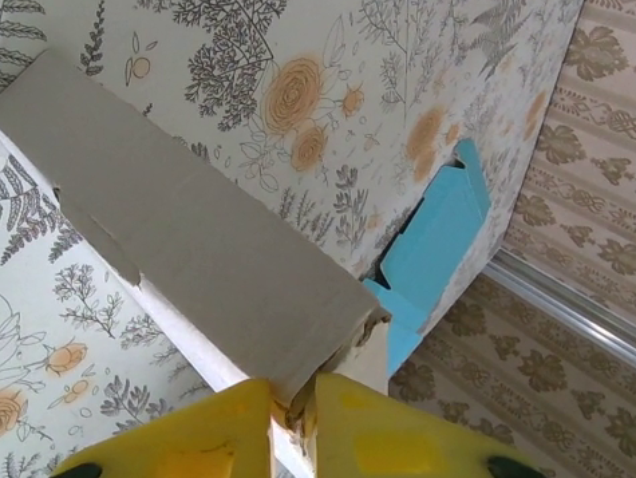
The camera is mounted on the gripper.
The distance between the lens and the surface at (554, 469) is 75 cm.
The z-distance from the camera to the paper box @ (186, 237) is 11 cm.
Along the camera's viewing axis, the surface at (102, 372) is 26 cm out.
